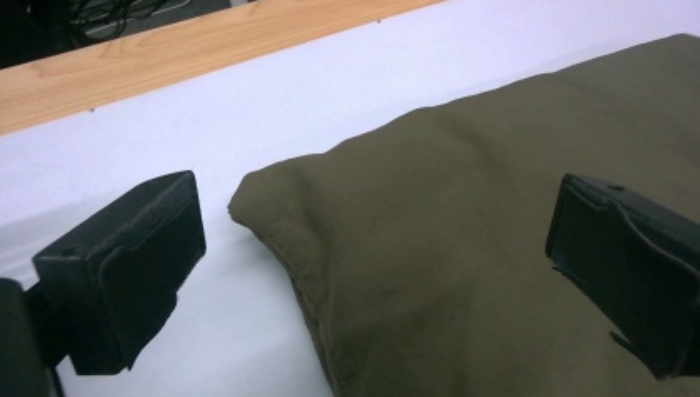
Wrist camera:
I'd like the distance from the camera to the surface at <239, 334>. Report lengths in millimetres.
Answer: 153 mm.
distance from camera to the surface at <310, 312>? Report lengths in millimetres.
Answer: Around 143 mm.
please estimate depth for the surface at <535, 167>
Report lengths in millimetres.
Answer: Maybe 167 mm.
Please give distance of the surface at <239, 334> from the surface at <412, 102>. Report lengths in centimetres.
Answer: Straight line: 15.8 cm.
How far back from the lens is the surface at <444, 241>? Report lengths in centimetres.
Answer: The camera is 14.5 cm from the surface at <444, 241>.
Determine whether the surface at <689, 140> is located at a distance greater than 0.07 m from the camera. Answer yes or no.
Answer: yes
